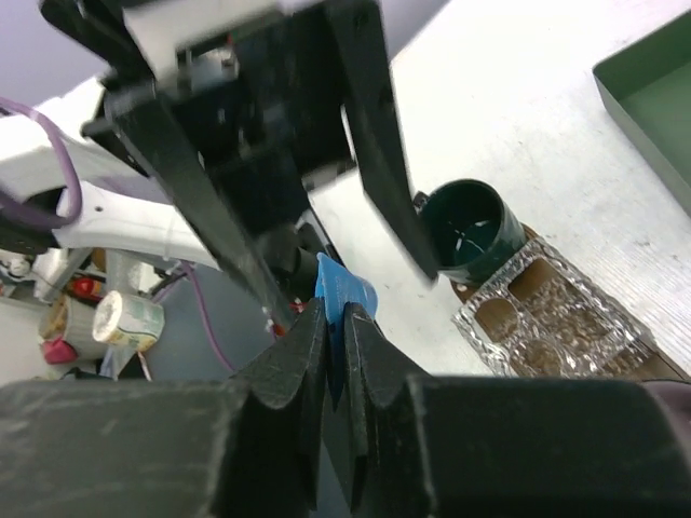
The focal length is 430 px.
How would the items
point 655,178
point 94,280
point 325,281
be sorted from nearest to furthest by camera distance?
point 325,281 < point 655,178 < point 94,280

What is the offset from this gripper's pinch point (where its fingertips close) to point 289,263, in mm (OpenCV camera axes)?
(-63, -11, 376)

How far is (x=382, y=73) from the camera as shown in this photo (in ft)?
0.58

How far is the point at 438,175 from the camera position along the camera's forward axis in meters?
0.55

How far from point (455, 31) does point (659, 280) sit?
452 millimetres

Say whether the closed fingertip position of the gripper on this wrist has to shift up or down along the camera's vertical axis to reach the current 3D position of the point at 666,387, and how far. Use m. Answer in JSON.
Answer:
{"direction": "down", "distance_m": 0.059}

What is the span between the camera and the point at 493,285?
0.34 meters

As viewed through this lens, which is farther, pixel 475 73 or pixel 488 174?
pixel 475 73

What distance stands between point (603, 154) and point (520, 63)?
0.585 ft

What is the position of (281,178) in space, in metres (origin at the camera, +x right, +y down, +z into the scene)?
(-0.031, -0.040, 0.214)

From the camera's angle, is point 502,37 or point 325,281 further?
point 502,37

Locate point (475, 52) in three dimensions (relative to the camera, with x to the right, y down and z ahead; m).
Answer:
(0.183, -0.284, 0.583)

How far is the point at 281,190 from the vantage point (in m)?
0.22

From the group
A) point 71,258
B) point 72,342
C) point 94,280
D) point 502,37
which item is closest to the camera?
point 502,37

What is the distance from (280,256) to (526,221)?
0.912ft

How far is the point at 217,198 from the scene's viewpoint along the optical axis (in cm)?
17.3

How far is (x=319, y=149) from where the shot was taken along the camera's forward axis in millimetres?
216

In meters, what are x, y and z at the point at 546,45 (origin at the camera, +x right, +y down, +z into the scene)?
(0.249, -0.259, 0.514)

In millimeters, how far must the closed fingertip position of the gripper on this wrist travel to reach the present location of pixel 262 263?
45

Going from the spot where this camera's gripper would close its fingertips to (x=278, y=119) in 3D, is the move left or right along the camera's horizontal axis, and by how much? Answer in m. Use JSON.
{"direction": "left", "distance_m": 0.027}

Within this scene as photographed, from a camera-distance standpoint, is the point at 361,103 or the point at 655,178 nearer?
the point at 361,103

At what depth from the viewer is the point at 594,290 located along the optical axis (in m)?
0.29

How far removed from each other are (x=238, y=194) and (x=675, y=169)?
34.8cm

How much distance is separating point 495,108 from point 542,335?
1.098 feet

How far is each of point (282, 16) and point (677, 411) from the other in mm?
325

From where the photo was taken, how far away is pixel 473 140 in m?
0.54

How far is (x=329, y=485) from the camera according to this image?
0.50 metres
